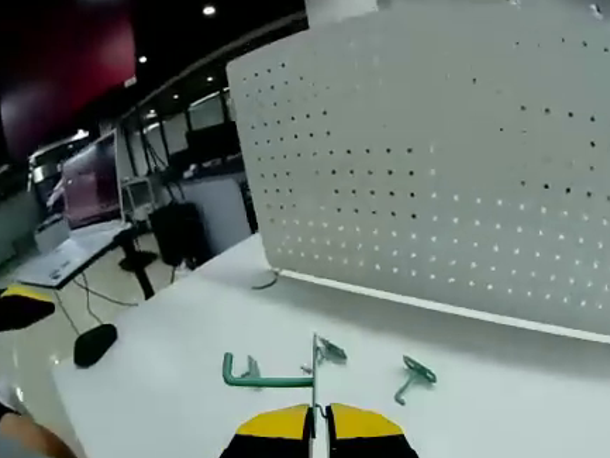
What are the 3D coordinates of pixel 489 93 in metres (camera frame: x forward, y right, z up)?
(0.233, 0.178, 0.142)

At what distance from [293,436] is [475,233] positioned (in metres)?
0.30

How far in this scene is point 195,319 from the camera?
0.43m

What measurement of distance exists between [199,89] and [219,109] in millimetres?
577

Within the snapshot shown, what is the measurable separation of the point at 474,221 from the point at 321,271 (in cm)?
24.6

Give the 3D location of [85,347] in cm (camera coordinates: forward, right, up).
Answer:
(35.2, -35.6, -17.4)

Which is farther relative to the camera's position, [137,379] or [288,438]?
[137,379]

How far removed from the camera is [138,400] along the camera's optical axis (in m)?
0.28

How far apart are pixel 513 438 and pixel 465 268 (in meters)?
0.20

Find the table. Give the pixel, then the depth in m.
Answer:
(540, 440), 0.146 m

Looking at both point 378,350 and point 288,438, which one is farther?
point 378,350

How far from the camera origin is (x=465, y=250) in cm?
31.0

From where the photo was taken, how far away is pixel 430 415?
21.5cm

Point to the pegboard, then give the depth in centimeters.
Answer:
[498, 172], 25.8 centimeters

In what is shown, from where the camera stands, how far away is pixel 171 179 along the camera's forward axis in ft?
9.15

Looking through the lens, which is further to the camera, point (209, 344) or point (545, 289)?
point (209, 344)

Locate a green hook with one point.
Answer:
(272, 382)

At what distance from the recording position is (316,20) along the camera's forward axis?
7.683ft

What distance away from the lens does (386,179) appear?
342 mm

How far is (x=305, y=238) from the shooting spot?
1.505 feet
